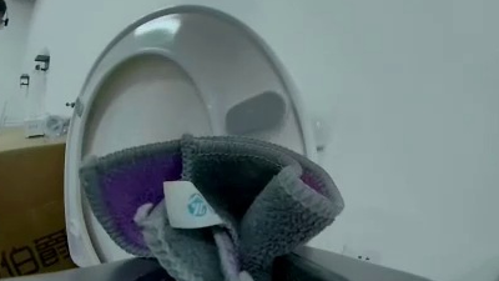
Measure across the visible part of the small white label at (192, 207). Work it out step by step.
Real size ≈ 1.6 cm
Edge pixels: (192, 184), (192, 227)
Size in pixels = 227 - 184 = 43 px
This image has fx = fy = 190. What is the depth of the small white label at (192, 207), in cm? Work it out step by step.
Depth = focal length * real size / size in pixels = 190 * 1.6 / 43 = 7.1 cm
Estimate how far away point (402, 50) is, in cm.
23.8
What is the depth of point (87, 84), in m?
0.210
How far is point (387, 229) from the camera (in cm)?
27.4
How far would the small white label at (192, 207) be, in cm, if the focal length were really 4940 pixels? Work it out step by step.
Depth = focal length * real size / size in pixels = 4940 * 1.6 / 43 = 183.8 cm
